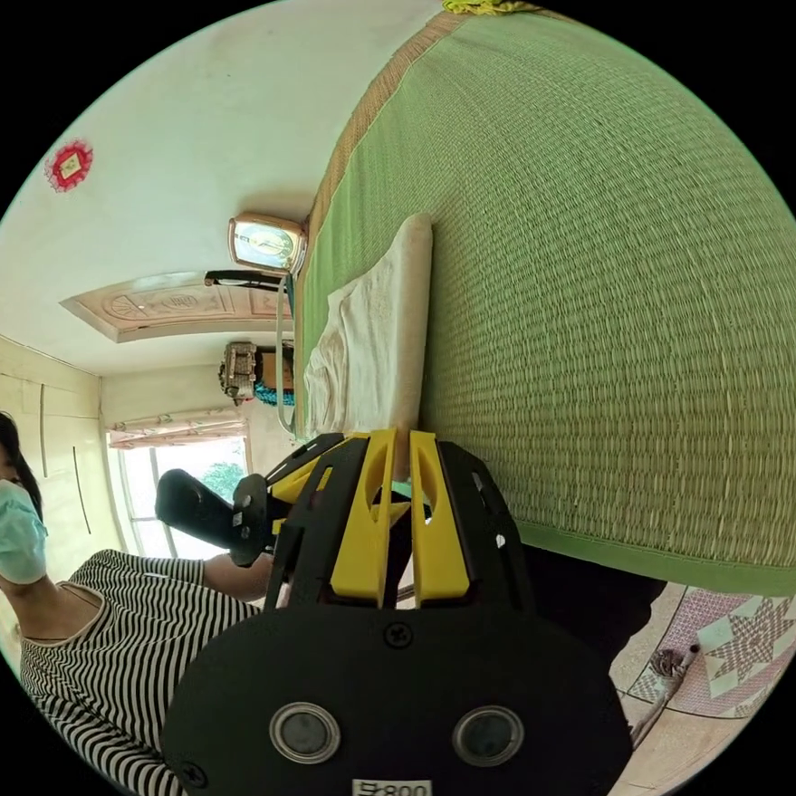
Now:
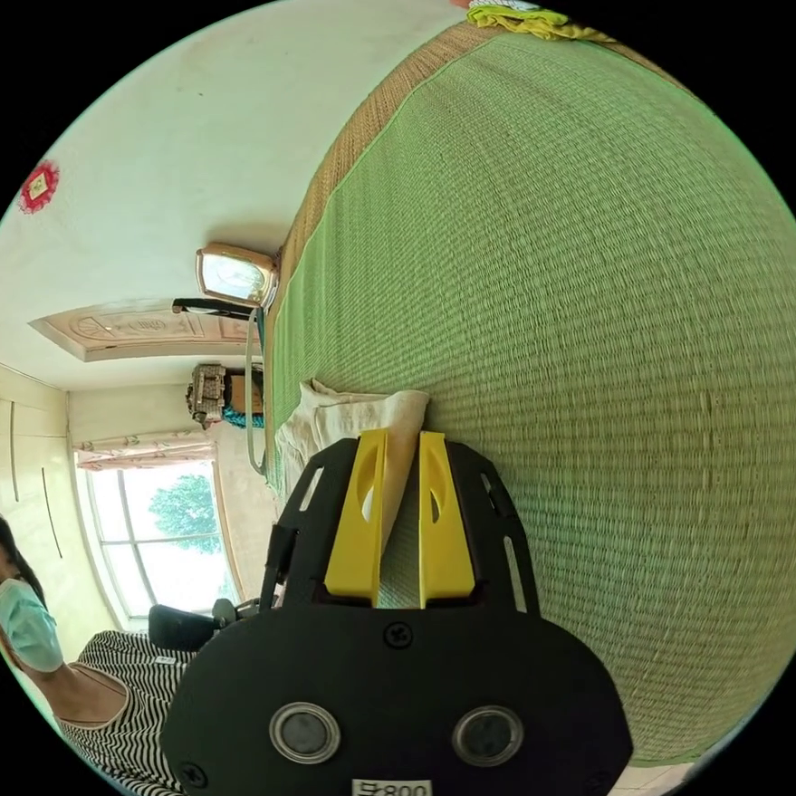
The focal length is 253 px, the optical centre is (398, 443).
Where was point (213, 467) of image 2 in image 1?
[244, 444]
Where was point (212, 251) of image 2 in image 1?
[244, 219]
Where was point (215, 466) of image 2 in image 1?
[247, 443]
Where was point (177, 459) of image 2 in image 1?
[209, 436]
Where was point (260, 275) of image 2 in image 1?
[289, 241]
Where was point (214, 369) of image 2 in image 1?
[245, 347]
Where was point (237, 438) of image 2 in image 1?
[268, 416]
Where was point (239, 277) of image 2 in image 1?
[269, 244]
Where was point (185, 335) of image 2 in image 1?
[216, 312]
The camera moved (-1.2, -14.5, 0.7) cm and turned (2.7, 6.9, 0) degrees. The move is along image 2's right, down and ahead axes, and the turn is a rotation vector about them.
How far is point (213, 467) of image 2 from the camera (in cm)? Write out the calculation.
In image 1: (244, 444)
Lens distortion: too large to triangulate
Depth by eye ≈ 234.9 cm
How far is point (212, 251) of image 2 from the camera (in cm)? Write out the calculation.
In image 1: (244, 219)
Lens distortion: too large to triangulate
Depth by eye ≈ 57.8 cm
